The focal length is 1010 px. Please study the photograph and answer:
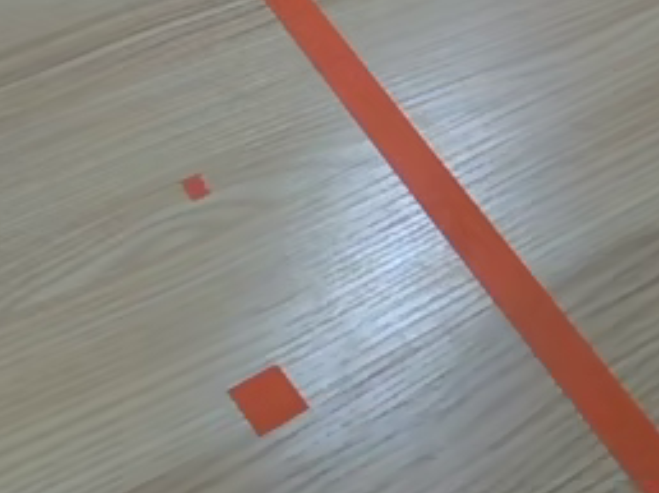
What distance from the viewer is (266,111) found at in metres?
0.411

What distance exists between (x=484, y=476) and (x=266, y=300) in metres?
0.095

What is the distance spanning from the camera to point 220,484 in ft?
1.074

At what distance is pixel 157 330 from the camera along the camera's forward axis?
1.157 feet

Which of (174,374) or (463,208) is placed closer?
(174,374)

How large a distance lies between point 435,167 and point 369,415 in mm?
110

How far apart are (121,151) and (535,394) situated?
17.9cm

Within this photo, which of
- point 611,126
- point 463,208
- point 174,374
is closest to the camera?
point 174,374

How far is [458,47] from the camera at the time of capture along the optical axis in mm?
441

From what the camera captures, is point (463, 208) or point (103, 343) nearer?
point (103, 343)

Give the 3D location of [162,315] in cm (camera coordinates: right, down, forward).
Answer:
(-5.9, 2.4, 35.6)

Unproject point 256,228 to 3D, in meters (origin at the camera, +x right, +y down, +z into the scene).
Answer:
(-0.028, -0.007, 0.380)

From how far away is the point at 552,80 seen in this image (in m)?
0.437

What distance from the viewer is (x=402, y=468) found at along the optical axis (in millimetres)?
336

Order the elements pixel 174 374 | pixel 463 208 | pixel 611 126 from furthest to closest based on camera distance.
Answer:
pixel 611 126, pixel 463 208, pixel 174 374

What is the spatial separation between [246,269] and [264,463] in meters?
0.072

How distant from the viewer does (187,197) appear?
0.384m

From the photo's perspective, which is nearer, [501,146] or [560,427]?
[560,427]

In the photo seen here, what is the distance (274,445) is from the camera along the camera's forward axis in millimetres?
336

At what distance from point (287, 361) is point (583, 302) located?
0.369 feet

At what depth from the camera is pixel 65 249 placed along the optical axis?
0.366 meters

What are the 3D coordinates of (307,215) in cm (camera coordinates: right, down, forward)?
(-0.8, -1.2, 38.5)
